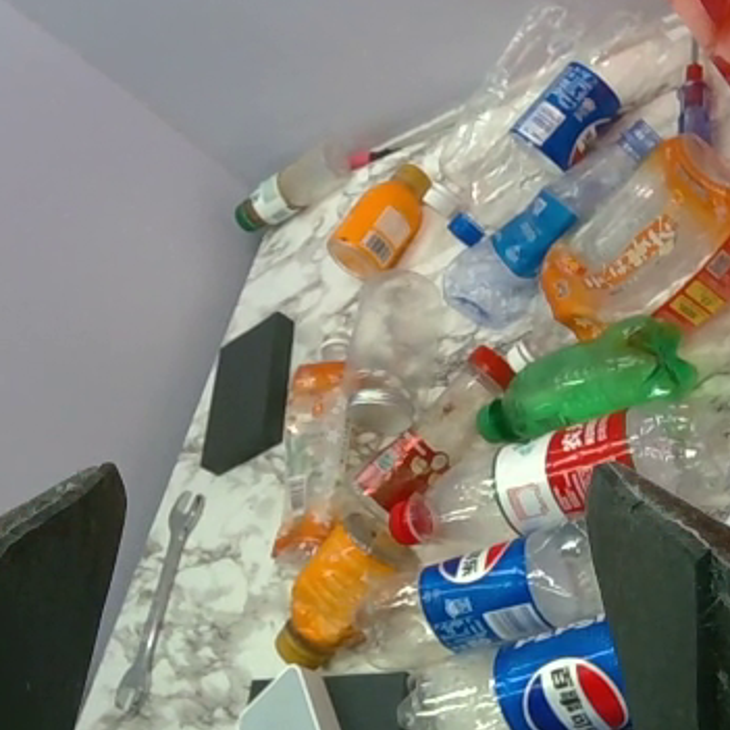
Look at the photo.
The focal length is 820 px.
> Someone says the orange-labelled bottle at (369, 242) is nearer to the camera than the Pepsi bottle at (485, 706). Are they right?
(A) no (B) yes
(A)
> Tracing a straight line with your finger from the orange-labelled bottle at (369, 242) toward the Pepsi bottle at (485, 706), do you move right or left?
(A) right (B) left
(A)
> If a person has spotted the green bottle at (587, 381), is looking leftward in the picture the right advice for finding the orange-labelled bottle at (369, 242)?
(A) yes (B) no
(A)
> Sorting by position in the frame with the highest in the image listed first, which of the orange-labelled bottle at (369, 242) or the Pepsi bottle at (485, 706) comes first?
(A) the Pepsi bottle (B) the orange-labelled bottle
(B)
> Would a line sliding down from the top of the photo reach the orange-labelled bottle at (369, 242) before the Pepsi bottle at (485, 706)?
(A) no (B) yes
(B)
